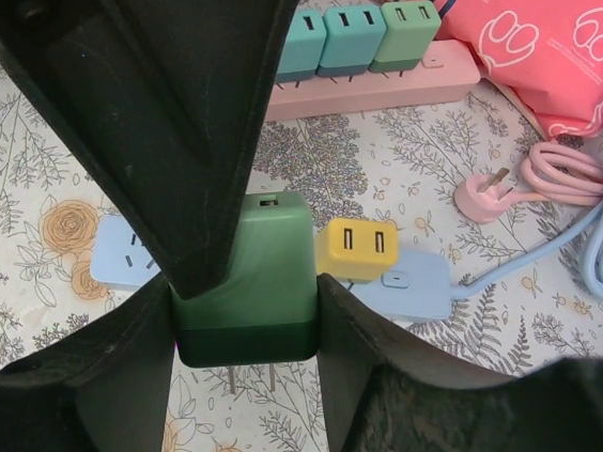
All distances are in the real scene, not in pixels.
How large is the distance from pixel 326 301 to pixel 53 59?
8.6cm

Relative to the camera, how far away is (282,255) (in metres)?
0.121

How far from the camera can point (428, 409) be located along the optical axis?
0.057 m

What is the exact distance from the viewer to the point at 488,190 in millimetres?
357

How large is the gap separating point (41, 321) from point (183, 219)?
0.735 feet

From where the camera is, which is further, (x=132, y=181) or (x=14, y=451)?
(x=132, y=181)

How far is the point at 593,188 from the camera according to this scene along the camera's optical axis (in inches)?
14.43

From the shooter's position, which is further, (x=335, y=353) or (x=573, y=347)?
(x=573, y=347)

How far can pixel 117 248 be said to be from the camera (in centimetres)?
27.6

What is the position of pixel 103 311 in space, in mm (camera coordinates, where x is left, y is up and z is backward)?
(129, -56, -287)

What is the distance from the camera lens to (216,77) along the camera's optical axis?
10.0 centimetres

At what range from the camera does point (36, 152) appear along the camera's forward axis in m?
0.314

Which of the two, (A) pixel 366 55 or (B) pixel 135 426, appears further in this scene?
(A) pixel 366 55

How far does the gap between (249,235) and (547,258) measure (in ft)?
1.051

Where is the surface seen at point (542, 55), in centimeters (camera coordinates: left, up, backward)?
(-18.0, 12.9, -36.8)

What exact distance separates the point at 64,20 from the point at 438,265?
0.898 feet

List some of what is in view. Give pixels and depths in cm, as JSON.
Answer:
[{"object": "pink strip", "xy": [389, 91], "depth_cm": 36.1}, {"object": "yellow plug", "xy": [357, 248], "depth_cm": 25.9}, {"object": "green plug", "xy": [261, 259], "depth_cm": 12.1}, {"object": "blue strip", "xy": [416, 283], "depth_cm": 30.9}]

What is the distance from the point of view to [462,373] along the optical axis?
74mm
